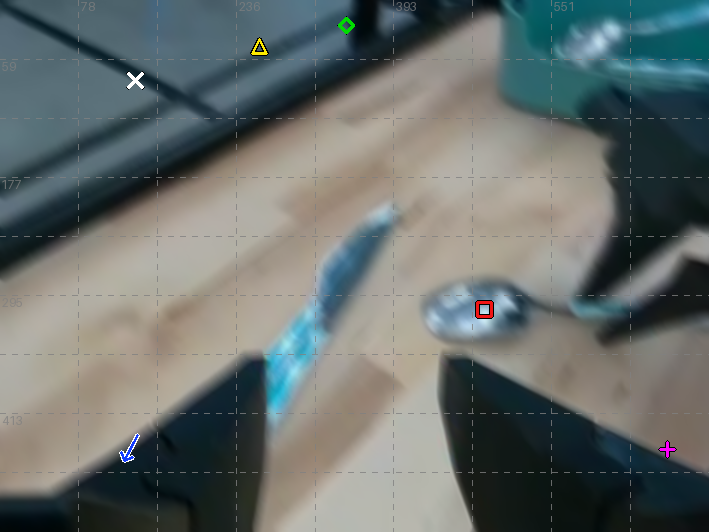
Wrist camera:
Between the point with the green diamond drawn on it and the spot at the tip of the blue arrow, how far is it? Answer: approx 2.806m
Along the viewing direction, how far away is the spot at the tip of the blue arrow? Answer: The depth is 0.063m.
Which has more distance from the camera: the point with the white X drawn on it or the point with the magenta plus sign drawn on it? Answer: My answer is the point with the white X drawn on it.
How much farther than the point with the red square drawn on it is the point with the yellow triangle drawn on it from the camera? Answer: It's 2.131m farther away.
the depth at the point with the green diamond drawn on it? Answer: That's 2.639m.
